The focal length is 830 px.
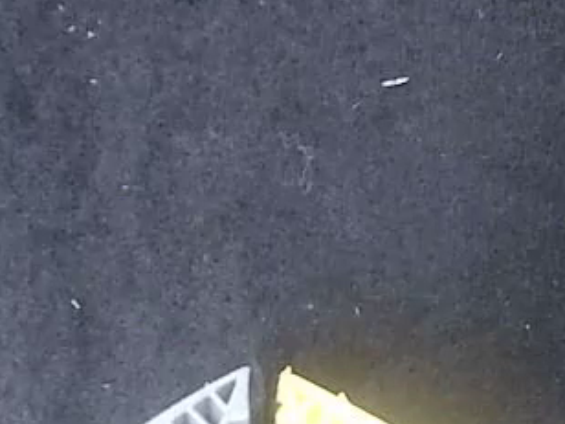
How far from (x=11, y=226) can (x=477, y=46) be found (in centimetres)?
8.4

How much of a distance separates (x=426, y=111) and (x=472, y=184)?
1.5cm

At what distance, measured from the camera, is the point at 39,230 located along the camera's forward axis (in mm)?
140

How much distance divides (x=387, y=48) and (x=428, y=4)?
0.034 feet

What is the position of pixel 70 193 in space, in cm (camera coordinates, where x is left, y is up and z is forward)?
(3.5, 0.3, 14.1)

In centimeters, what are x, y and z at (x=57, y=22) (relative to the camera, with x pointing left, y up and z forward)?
(3.7, 3.2, 14.5)

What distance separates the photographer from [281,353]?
0.453ft

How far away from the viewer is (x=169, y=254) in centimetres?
14.0

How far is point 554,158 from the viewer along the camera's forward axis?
0.462 feet

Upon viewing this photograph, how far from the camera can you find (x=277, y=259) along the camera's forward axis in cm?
14.0

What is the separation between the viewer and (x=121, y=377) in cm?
13.8

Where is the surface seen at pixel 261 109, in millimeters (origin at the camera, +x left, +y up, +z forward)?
(4, 17, 143)

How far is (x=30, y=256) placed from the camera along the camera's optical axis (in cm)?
14.0

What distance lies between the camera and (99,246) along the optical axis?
140 millimetres

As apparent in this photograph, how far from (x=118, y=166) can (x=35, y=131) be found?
1.4cm

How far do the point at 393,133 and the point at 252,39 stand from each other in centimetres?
2.9

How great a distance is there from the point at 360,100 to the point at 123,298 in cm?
5.2

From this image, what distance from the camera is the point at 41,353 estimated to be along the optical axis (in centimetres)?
13.8
